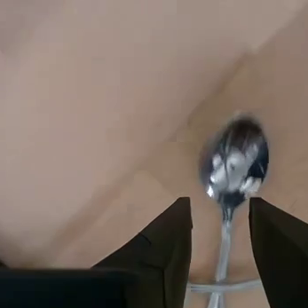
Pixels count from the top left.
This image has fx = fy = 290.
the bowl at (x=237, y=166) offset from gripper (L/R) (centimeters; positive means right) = +1.2
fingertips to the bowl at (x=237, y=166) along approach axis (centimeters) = 3.9
